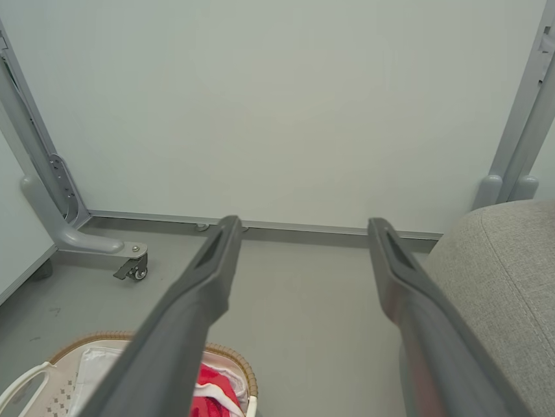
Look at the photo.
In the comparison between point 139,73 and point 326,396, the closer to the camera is point 326,396.
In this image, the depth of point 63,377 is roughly four hundred forty-eight millimetres.
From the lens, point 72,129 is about seven hundred nineteen millimetres away.
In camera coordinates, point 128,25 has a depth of five hundred sixty-six millimetres.
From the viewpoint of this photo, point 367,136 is six hundred ten millimetres away.
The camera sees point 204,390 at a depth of four hundred eight millimetres.
